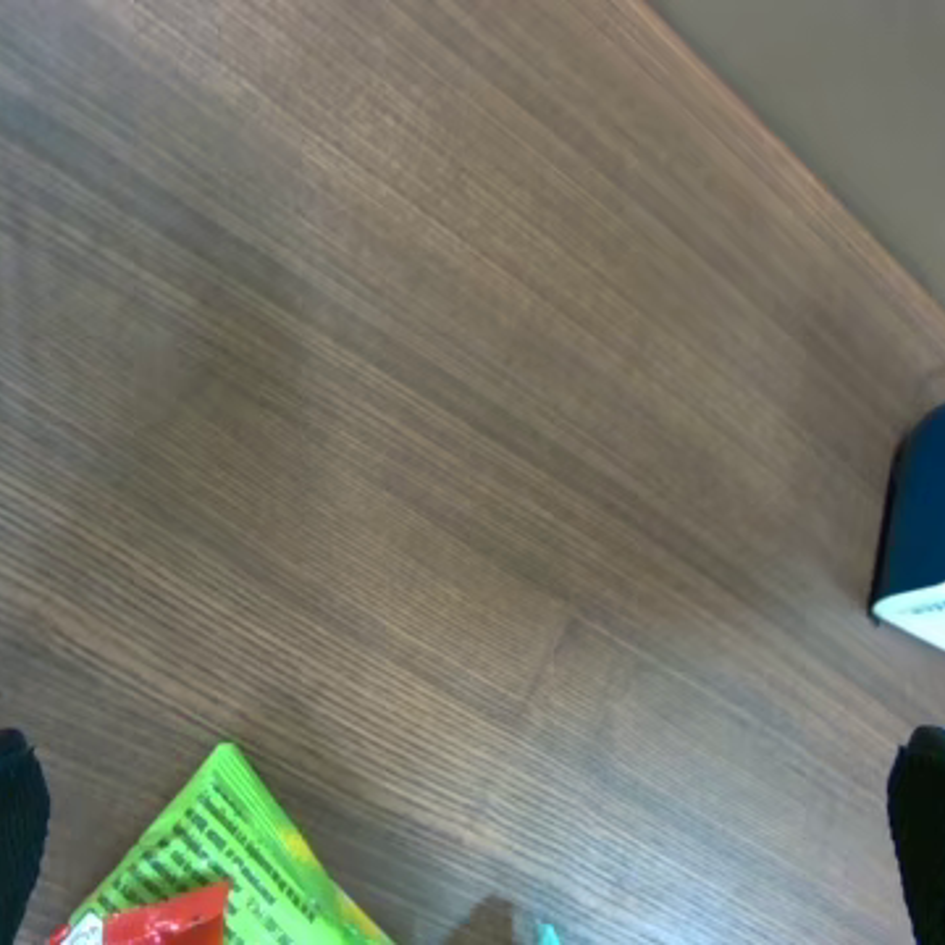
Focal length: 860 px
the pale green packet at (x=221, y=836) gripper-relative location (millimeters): 68 left, 118 down, 94 forward
